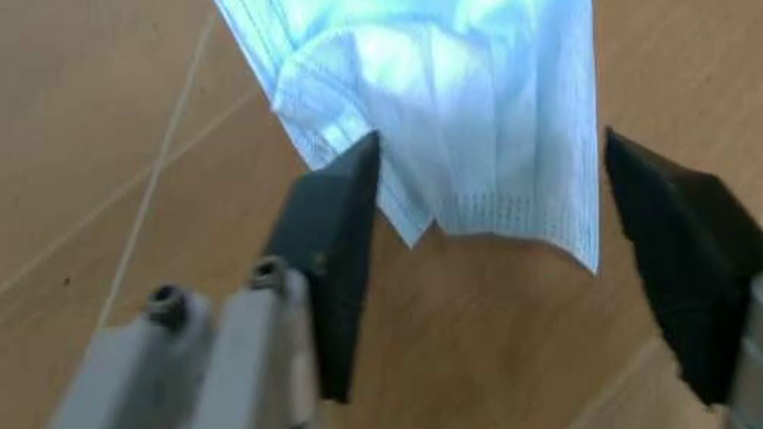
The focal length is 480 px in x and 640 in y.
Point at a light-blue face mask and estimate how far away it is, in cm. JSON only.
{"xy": [426, 24], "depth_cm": 14.3}
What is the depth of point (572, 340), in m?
0.140
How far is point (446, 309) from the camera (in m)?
0.148
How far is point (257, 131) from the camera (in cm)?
17.7
